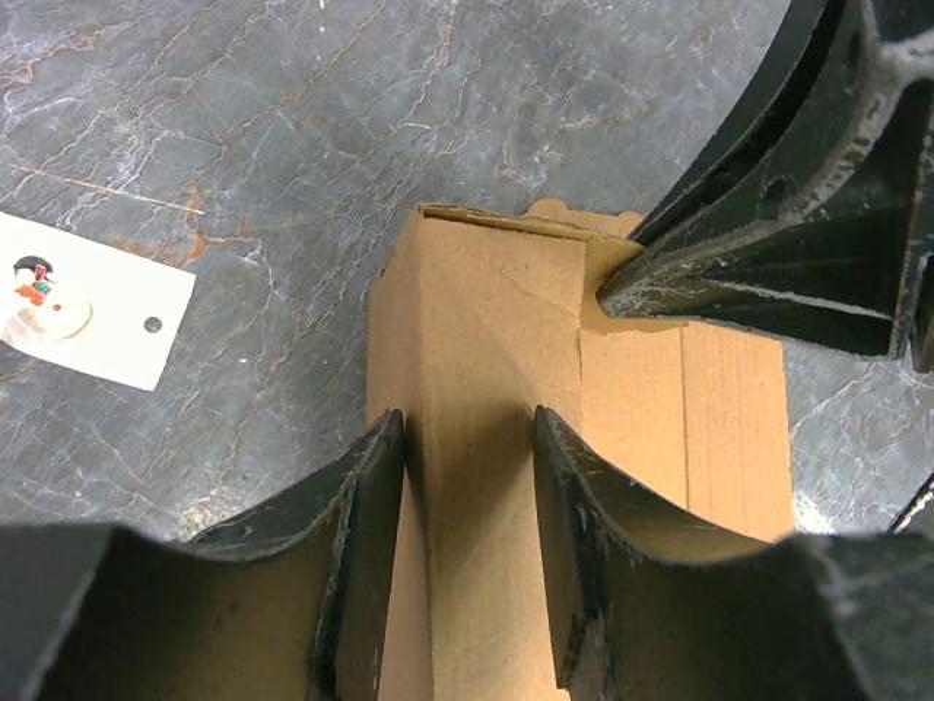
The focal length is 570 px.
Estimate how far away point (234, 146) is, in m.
0.218
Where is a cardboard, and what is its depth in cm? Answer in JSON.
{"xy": [491, 329], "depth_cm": 14.8}
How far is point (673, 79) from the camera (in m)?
0.277
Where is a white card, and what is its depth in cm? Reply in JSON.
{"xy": [98, 314], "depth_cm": 19.8}
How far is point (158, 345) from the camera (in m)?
0.203
